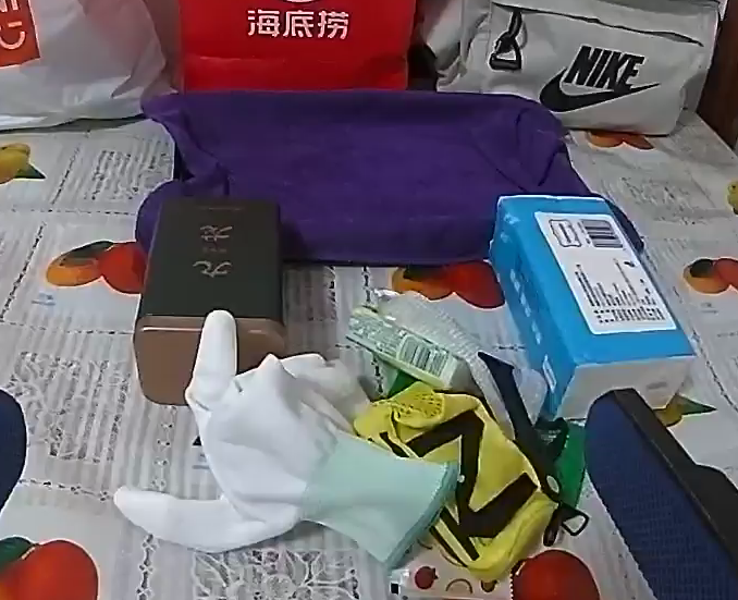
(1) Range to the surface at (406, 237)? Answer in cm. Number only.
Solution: 47.3
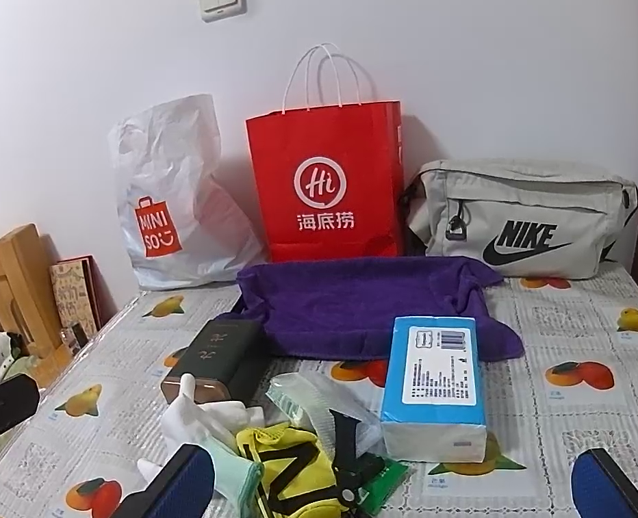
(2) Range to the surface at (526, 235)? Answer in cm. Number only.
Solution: 59.1
